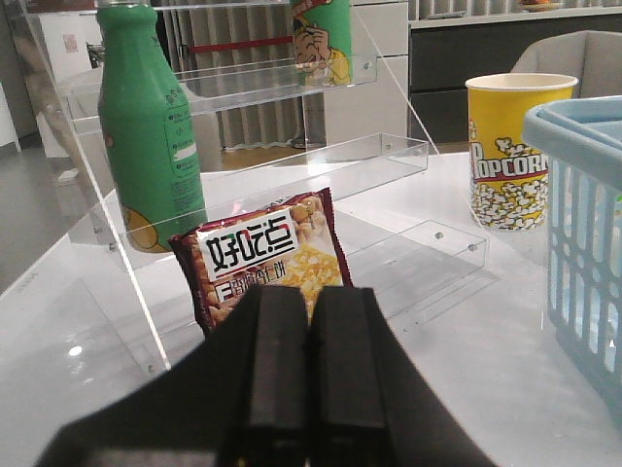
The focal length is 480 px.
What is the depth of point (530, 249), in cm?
55.1
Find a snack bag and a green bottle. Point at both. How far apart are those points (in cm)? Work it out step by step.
Snack bag: at (267, 257), depth ≈ 37.0 cm
Green bottle: at (149, 127), depth ≈ 34.2 cm
Gap in the image plane ≈ 12.6 cm
Depth gap = 37.0 - 34.2 = 2.8 cm
Total distance = √(gap in the image plane² + depth gap²) = √(12.6² + 2.8²) = 12.9 cm
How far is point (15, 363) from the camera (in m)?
0.425
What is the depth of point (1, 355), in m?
0.437
